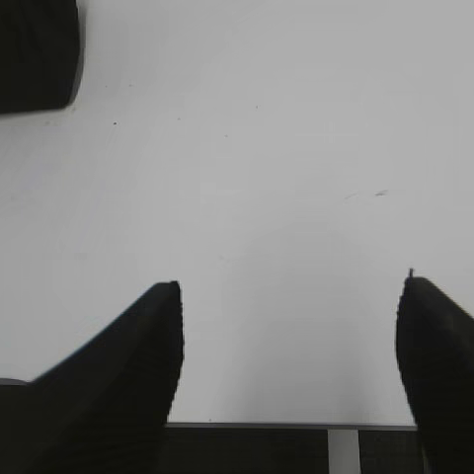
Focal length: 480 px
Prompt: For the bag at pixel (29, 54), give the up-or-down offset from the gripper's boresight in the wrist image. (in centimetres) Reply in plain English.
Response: In the gripper frame, the vertical correction needed to align with the bag at pixel (29, 54) is 3.3 centimetres up.

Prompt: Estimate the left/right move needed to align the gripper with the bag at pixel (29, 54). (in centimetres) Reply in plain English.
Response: The left/right gap between the gripper fingers and the bag at pixel (29, 54) measures 19.5 centimetres to the left.

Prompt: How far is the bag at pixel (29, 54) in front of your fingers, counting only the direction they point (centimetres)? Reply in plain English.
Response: The along-axis distance from the fingertips to the bag at pixel (29, 54) works out to 29.7 centimetres.

